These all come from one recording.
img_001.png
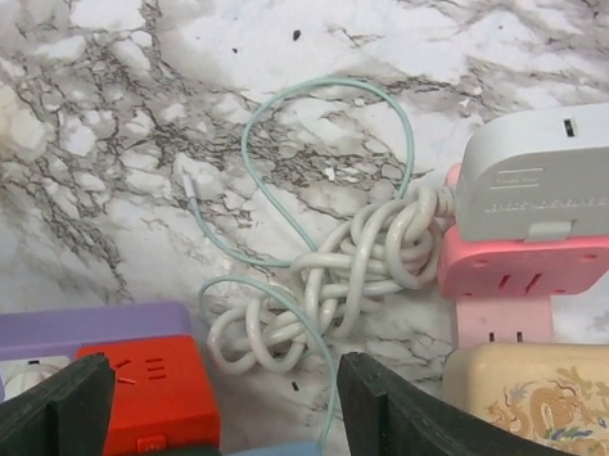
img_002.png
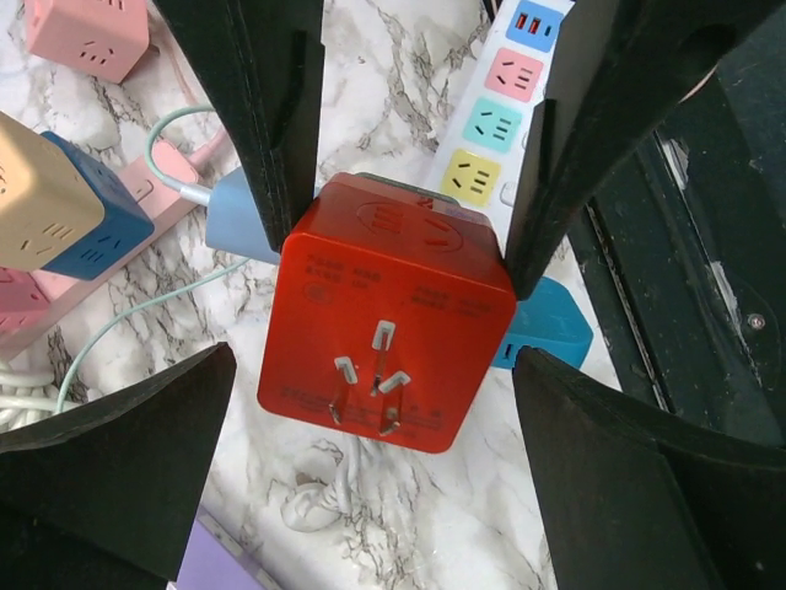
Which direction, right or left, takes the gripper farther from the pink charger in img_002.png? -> right
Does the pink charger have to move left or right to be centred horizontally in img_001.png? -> left
